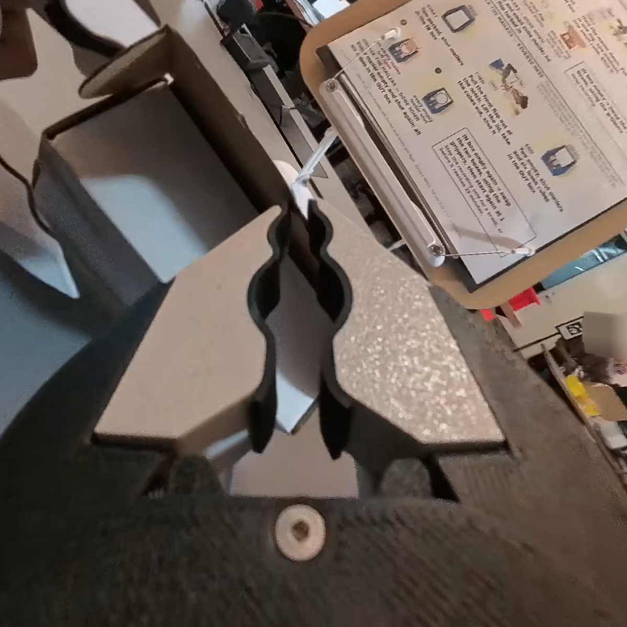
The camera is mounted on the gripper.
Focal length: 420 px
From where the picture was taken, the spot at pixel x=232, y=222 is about 6.2 inches away.
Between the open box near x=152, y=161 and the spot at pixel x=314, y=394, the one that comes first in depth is the open box near x=152, y=161.
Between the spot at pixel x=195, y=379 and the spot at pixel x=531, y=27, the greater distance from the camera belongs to the spot at pixel x=531, y=27.
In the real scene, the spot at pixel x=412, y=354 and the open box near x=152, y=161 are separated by 4.7 inches, point to point.
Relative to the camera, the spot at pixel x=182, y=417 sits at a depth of 2.8 inches.
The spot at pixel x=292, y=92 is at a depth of 77.9 inches.
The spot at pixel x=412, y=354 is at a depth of 3.2 inches.
